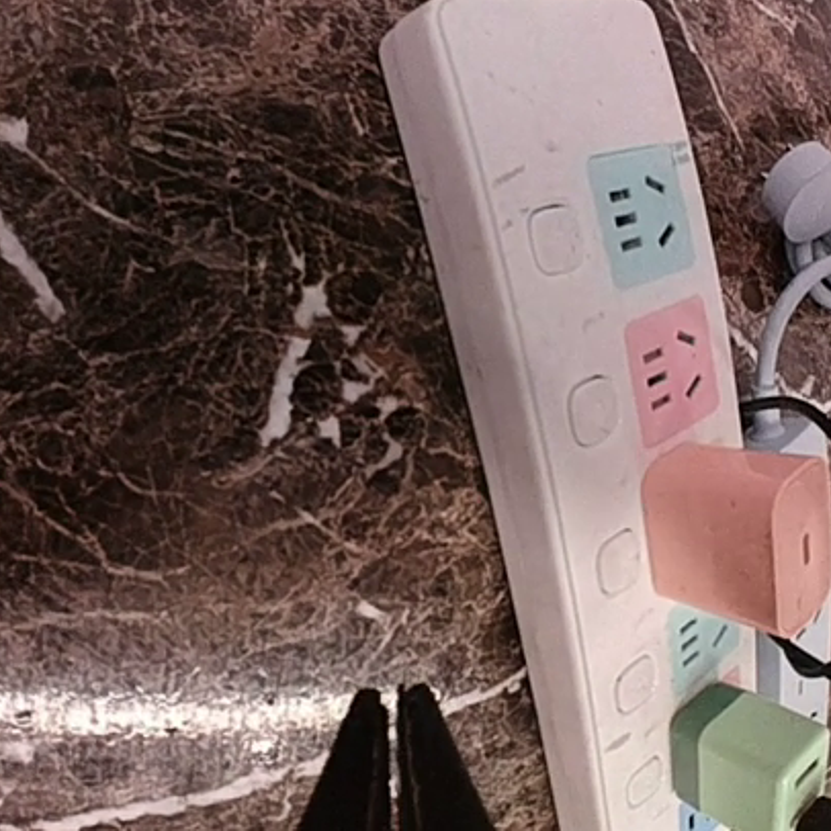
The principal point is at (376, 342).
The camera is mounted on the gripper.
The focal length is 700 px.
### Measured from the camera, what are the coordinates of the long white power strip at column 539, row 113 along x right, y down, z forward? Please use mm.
(37, -53, 154)

